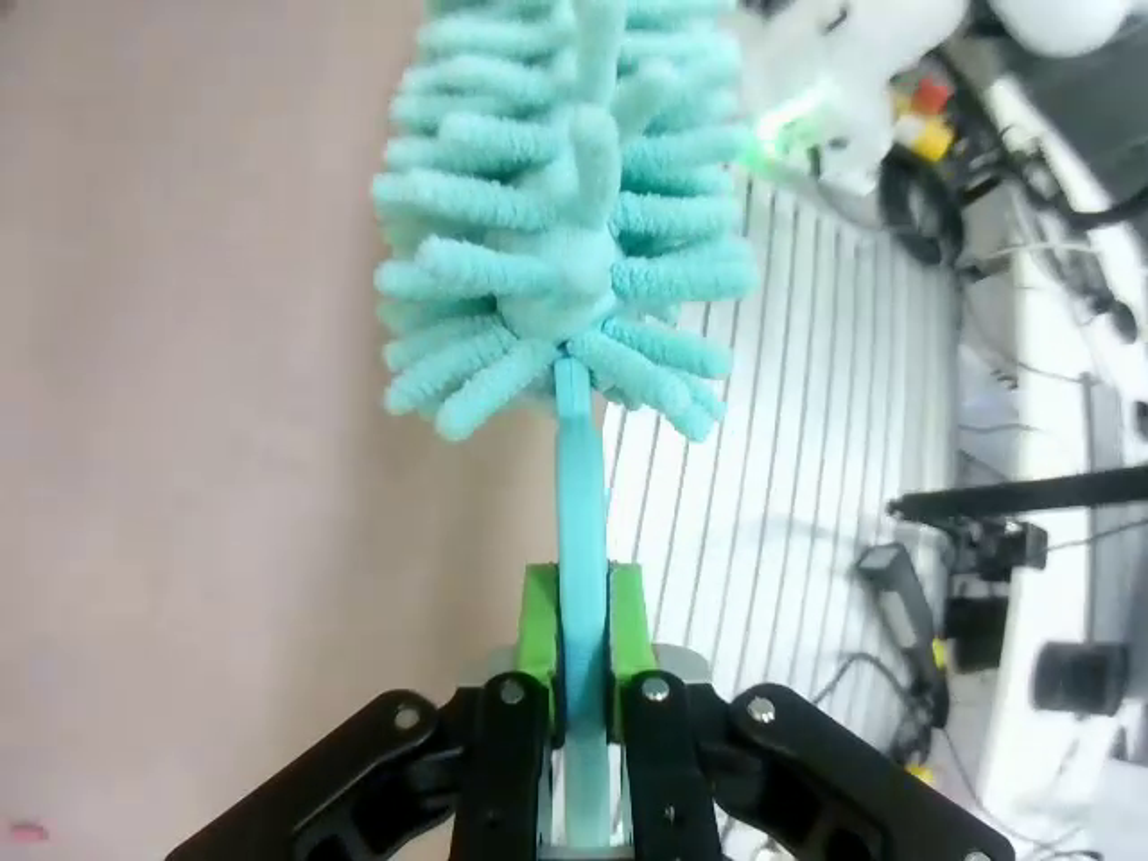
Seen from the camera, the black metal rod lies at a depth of 307 millimeters.
